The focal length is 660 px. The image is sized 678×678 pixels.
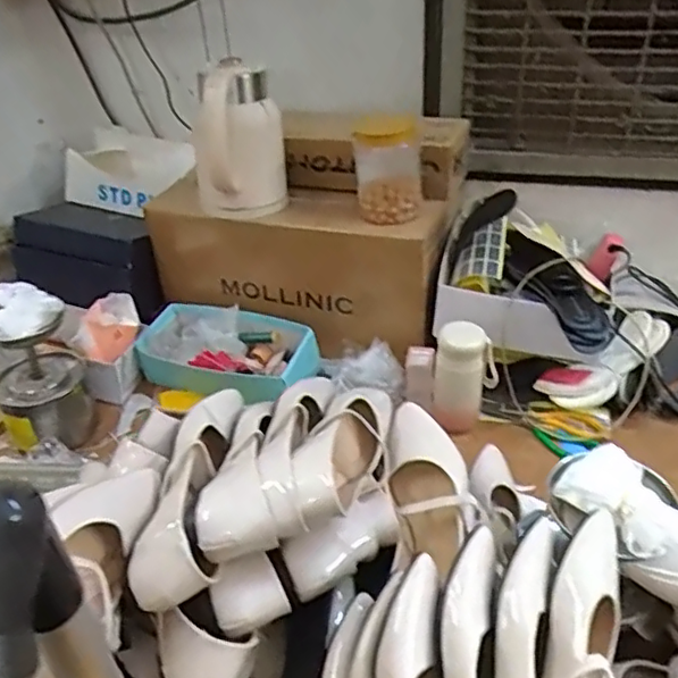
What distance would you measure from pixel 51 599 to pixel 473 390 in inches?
29.33

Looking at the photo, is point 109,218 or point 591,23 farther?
point 109,218

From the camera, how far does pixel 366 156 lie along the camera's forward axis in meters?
1.012

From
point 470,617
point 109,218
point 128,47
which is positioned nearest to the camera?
point 470,617

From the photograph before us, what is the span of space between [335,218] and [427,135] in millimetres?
195

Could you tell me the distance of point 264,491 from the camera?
0.590m

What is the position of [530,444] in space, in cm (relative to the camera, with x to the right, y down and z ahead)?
(29.5, 16.2, 102.2)

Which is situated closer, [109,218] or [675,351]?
[675,351]

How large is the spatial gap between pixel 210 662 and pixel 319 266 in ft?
3.525

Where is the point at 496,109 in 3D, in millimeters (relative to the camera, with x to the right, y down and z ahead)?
(262, -381, 1099)

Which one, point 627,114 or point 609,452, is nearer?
point 609,452

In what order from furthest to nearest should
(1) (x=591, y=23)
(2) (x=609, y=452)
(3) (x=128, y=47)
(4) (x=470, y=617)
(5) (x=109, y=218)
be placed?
(5) (x=109, y=218)
(3) (x=128, y=47)
(1) (x=591, y=23)
(2) (x=609, y=452)
(4) (x=470, y=617)

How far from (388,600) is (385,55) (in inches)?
42.32

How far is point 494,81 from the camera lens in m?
1.084

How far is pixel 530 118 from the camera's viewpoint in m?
1.089

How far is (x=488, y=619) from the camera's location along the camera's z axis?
533 millimetres

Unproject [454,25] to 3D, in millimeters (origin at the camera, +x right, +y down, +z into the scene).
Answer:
(183, -495, 1042)

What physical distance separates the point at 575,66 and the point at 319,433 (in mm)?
757

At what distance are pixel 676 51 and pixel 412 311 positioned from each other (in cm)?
63.2

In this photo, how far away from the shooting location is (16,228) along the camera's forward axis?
122.6 centimetres

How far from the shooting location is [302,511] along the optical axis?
568 mm

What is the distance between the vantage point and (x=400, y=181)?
3.366ft

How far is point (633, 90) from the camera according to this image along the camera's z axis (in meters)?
1.037
